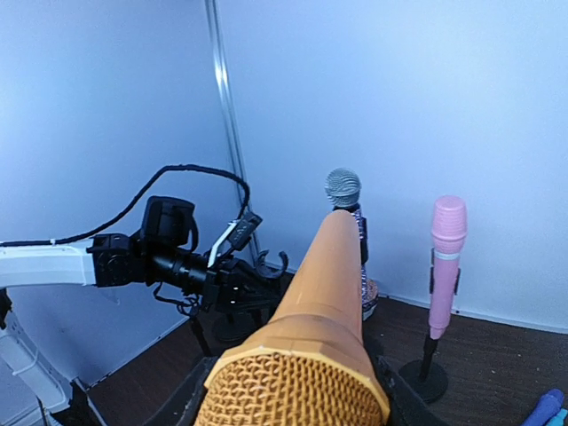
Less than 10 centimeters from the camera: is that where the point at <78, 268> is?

nope

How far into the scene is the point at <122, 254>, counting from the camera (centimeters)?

35.6 centimeters

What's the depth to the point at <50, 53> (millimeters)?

462 millimeters

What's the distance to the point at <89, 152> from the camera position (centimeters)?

58.9 centimeters

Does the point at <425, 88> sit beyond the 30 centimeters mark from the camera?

yep

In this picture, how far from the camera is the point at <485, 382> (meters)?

0.455 meters

